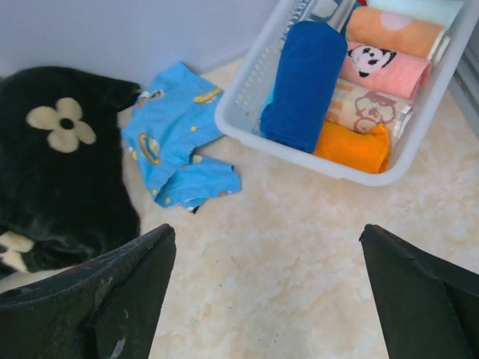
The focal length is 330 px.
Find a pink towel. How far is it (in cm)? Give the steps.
Location: (390, 72)
Edges: (379, 92), (390, 50)
Apparent size = √((390 - 379)² + (92 - 50)²) = 43 px
Physical size ≈ 5.4 cm
Depth = focal length · physical size / apparent size = 330 · 5.4 / 43 = 41.4 cm
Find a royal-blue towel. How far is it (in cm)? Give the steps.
Location: (312, 57)
Edges: (284, 144), (323, 23)
Apparent size = √((323 - 284)² + (144 - 23)²) = 127 px
Physical size ≈ 16.6 cm
Depth = focal length · physical size / apparent size = 330 · 16.6 / 127 = 43.1 cm
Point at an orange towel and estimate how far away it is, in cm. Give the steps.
Location: (385, 30)
Edges: (350, 20), (446, 47)
Apparent size = √((446 - 350)² + (47 - 20)²) = 100 px
Physical size ≈ 12.5 cm
Depth = focal length · physical size / apparent size = 330 · 12.5 / 100 = 41.2 cm
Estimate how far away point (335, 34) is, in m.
0.421
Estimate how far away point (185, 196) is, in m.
0.527
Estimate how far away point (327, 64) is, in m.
0.415
